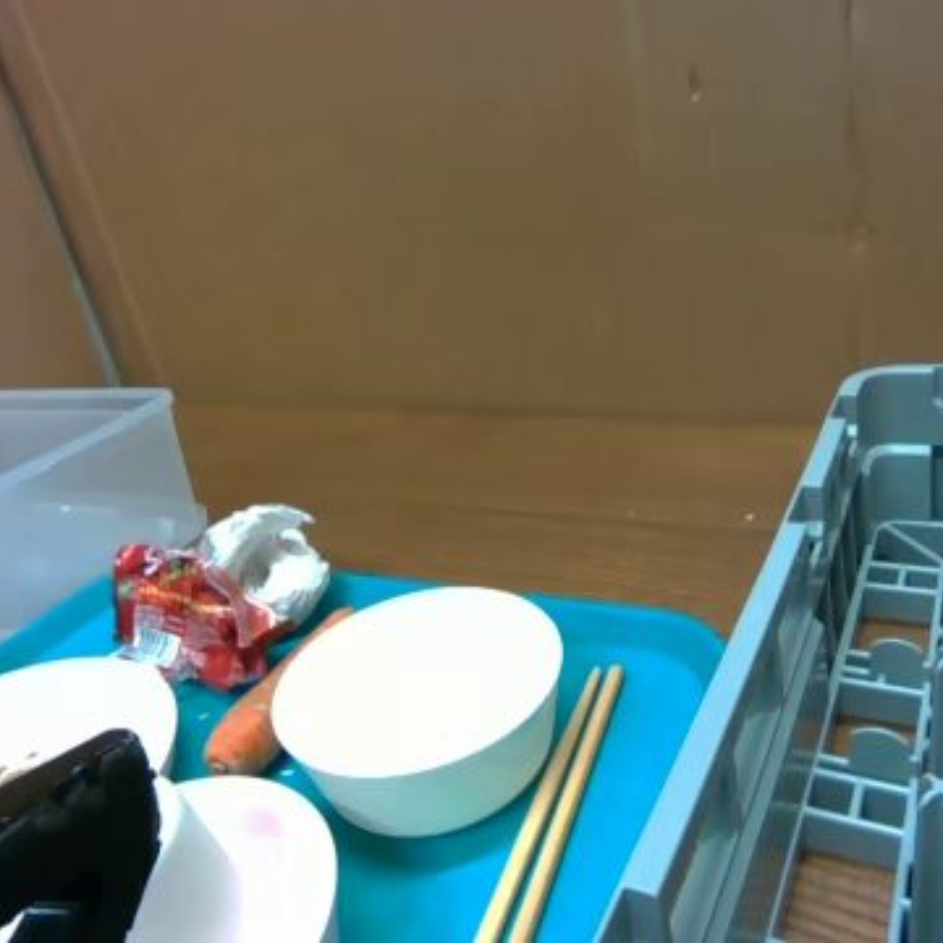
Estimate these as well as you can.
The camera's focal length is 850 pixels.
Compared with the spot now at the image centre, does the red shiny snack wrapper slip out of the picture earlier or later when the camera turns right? Earlier.
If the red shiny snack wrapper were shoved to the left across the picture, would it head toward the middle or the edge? The edge.
